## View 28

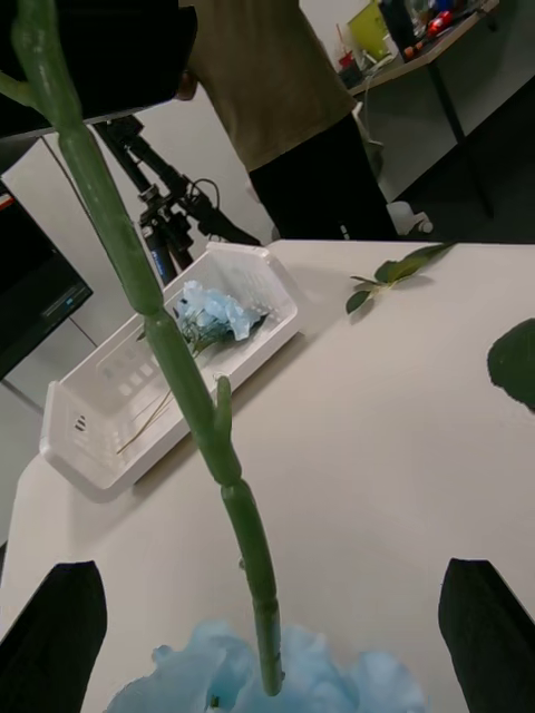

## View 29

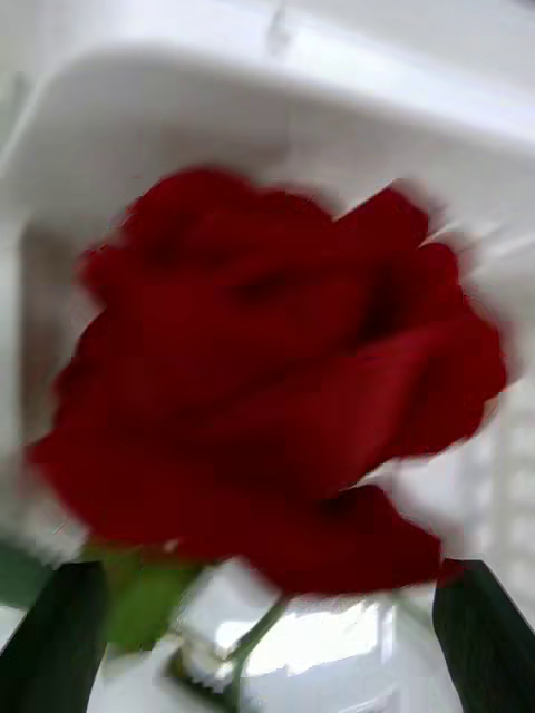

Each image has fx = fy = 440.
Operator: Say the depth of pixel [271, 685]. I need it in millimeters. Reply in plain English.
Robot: The z-distance from the camera to pixel [271, 685] is 201 mm.
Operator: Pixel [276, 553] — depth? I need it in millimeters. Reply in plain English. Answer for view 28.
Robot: Pixel [276, 553] lies at roughly 353 mm from the camera.
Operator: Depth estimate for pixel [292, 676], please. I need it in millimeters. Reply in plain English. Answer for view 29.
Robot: By my estimate, pixel [292, 676] is 208 mm from the camera.
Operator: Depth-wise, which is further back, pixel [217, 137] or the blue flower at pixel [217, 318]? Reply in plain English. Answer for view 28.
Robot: Between the blue flower at pixel [217, 318] and pixel [217, 137], the one that lies farther from the camera is pixel [217, 137].
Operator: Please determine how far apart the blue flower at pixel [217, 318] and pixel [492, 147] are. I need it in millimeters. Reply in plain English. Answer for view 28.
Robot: The distance of the blue flower at pixel [217, 318] from pixel [492, 147] is about 2375 mm.
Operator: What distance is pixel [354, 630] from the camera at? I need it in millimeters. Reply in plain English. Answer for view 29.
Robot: The camera is separated from pixel [354, 630] by 218 mm.
